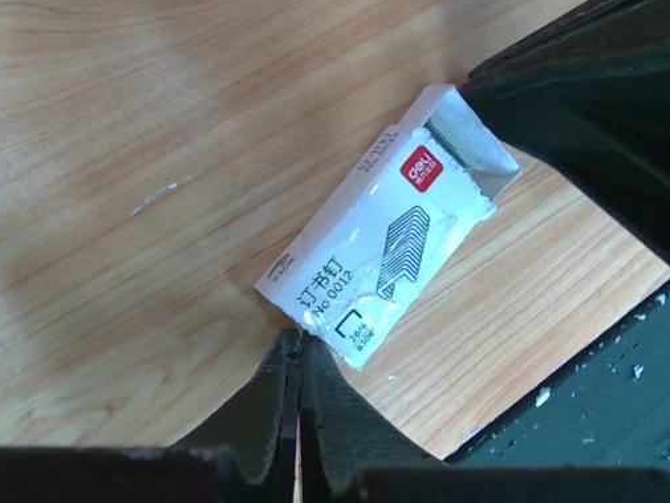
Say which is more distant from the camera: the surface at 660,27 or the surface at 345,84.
The surface at 345,84
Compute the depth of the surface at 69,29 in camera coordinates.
11.7 cm
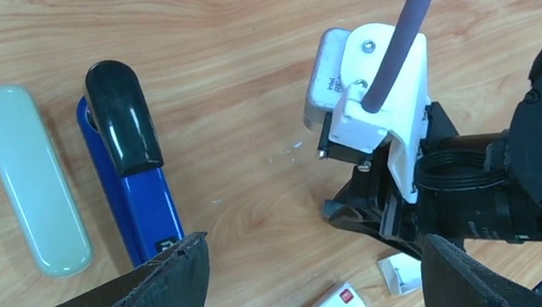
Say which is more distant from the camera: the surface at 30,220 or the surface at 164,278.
The surface at 30,220
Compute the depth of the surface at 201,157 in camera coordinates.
33.1 cm
